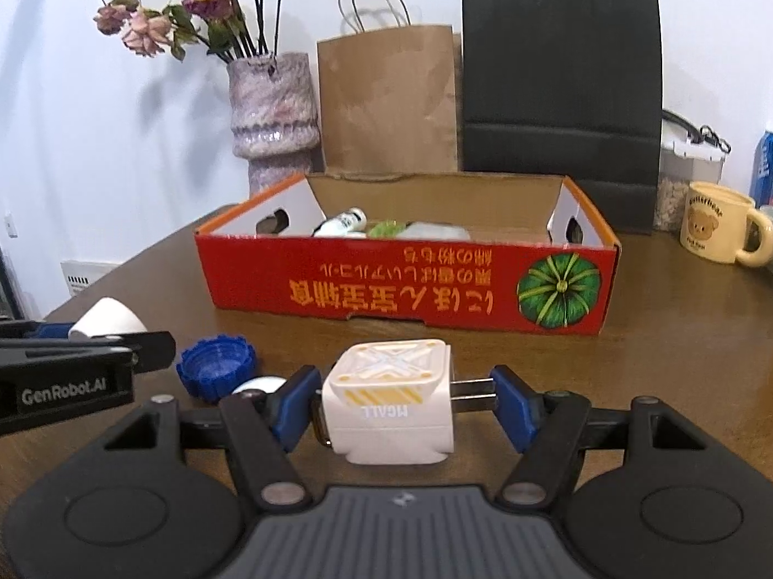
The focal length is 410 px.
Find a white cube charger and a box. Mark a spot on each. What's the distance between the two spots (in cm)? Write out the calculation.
White cube charger: at (391, 401), depth ~ 11.6 cm
Box: at (404, 286), depth ~ 28.9 cm
Difference across the image ~ 3.0 cm
Depth difference = 28.9 - 11.6 = 17.3 cm
Straight-line distance = sqrt(difference across the image**2 + depth difference**2) = sqrt(3.0**2 + 17.3**2) = 17.6 cm
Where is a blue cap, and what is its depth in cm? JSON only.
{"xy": [218, 364], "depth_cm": 24.4}
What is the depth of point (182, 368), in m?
0.228
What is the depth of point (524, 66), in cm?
43.0
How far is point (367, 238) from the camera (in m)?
0.277
